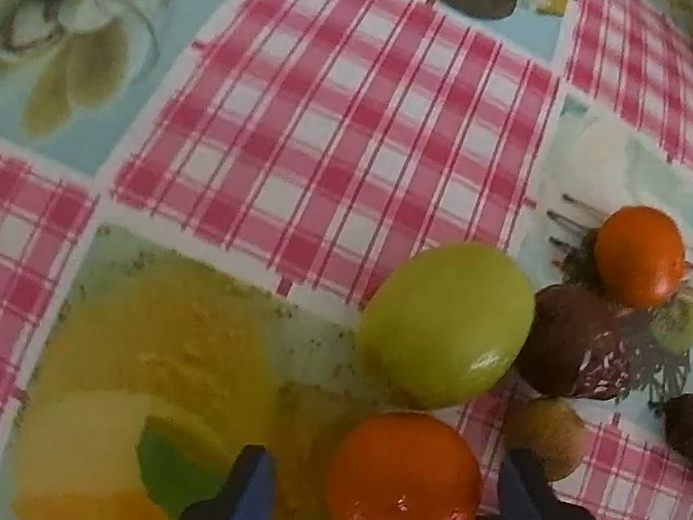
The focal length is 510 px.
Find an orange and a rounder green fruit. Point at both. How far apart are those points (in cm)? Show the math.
Orange: at (403, 477), depth: about 11.1 cm
Rounder green fruit: at (444, 328), depth: about 11.7 cm
Gap in the image plane: about 3.5 cm
Depth gap = 11.7 - 11.1 = 0.6 cm
Distance = sqrt(gap in the image plane^2 + depth gap^2) = sqrt(3.5^2 + 0.6^2) = 3.6 cm
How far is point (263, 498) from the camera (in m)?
0.102
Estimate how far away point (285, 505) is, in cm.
13.0
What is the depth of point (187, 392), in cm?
12.8
